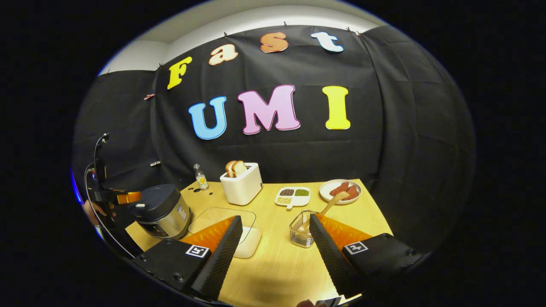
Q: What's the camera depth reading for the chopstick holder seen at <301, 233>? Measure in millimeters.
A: 308 millimetres or so.
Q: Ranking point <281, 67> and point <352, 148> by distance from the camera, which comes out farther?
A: point <352, 148>
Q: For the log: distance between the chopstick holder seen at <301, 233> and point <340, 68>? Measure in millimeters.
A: It's about 1052 millimetres.
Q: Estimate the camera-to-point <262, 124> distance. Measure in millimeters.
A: About 810 millimetres.
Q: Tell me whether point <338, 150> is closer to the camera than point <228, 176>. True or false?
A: false
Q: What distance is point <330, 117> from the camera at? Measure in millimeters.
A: 763 millimetres or so.
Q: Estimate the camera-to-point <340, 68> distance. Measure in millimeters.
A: Roughly 649 millimetres.
